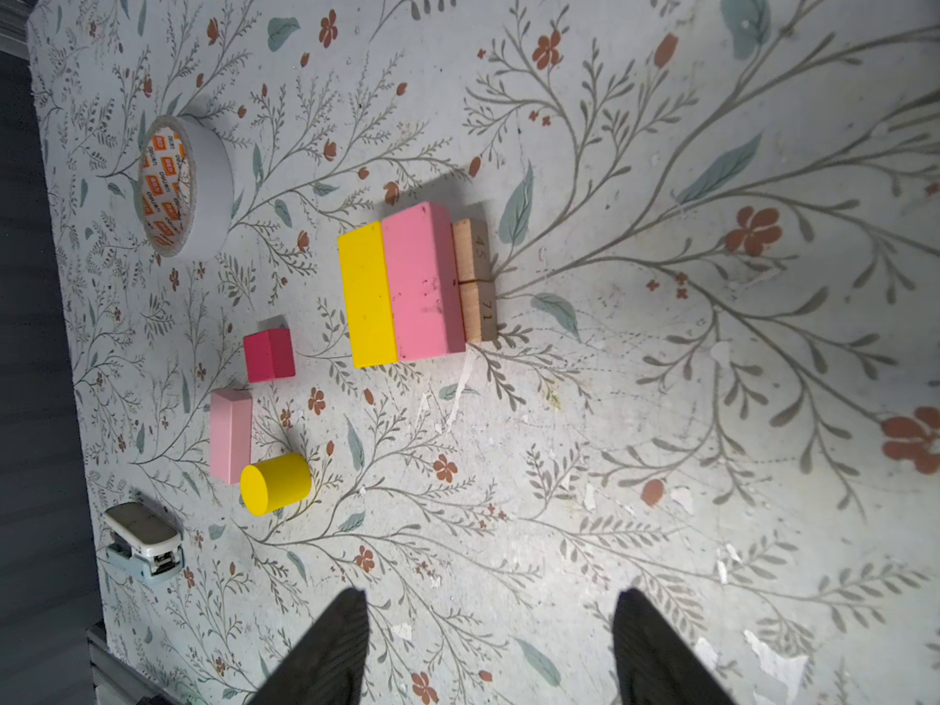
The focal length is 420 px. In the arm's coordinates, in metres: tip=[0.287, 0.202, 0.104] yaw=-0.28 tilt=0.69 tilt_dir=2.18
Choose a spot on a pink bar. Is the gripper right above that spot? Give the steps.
Pink bar: at (422, 283)
Spot straight below the gripper: (612, 489)
Error right in the image ≈ -0.072 m
Error up in the image ≈ 0.080 m
Image right, in the arm's axes = (cos(yaw), sin(yaw)) = (cos(-0.28), sin(-0.28)) = (0.961, -0.276)
Image up, in the arm's axes = (-sin(yaw), cos(yaw)) = (0.276, 0.961)
Move = error right × image right + error up × image up = -0.072 × (0.961, -0.276) + 0.080 × (0.276, 0.961) = (-0.047, 0.097) m
New position = tip + move = (0.287, 0.202) + (-0.047, 0.097) = (0.240, 0.299) m
Distance to move = √((-0.047)² + 0.097²) = 0.108 m
Lined up (within 0.02 m)? 0.108 ≥ 0.02, so no
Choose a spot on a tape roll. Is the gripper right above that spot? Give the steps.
Tape roll: at (170, 189)
Spot straight below the gripper: (612, 489)
Error right in the image ≈ -0.348 m
Error up in the image ≈ 0.172 m
Image right, in the arm's axes = (cos(yaw), sin(yaw)) = (cos(-0.28), sin(-0.28)) = (0.961, -0.276)
Image up, in the arm's axes = (-sin(yaw), cos(yaw)) = (0.276, 0.961)
Move = error right × image right + error up × image up = -0.348 × (0.961, -0.276) + 0.172 × (0.276, 0.961) = (-0.287, 0.261) m
New position = tip + move = (0.287, 0.202) + (-0.287, 0.261) = (0.000, 0.463) m
Distance to move = √((-0.287)² + 0.261²) = 0.388 m
Lined up (within 0.02 m)? 0.388 ≥ 0.02, so no
